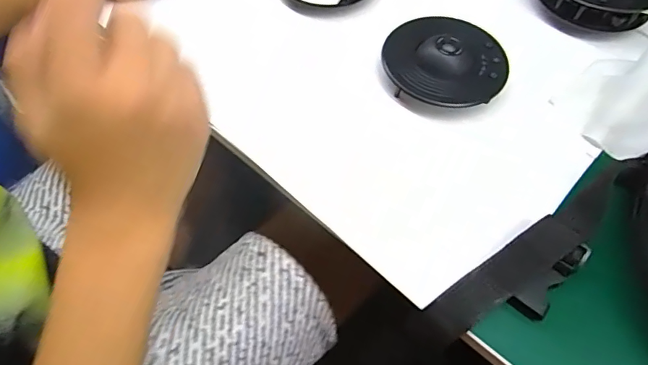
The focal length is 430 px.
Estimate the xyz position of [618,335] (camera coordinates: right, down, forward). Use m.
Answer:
(0.165, 0.086, 0.260)

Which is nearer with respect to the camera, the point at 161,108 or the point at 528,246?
the point at 161,108

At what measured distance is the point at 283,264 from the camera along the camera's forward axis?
394 millimetres

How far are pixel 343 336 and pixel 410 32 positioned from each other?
36.8cm

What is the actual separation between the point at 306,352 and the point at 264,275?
84mm

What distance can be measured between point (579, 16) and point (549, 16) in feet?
0.08

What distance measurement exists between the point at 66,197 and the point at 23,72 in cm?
31.5

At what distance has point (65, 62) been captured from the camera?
0.19 m

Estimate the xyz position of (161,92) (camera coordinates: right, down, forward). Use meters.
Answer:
(-0.081, -0.045, 0.209)

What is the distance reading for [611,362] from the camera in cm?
25.5

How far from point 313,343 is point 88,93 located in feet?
1.00

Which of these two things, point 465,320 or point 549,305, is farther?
point 465,320

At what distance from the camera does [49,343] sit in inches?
9.17

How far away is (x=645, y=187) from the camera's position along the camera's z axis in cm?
30.8

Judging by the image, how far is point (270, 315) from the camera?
1.242 ft

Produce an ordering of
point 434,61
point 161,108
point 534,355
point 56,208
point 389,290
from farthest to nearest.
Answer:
point 389,290 → point 56,208 → point 434,61 → point 534,355 → point 161,108

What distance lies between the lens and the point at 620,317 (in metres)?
0.26

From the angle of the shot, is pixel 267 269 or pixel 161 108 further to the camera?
pixel 267 269

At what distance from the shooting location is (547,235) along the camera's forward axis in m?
0.28

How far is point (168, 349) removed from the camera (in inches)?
13.81

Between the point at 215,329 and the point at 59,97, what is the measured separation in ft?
0.78

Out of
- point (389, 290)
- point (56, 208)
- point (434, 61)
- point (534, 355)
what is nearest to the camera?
point (534, 355)

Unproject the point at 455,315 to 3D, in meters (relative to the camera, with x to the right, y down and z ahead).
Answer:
(0.144, 0.146, 0.495)
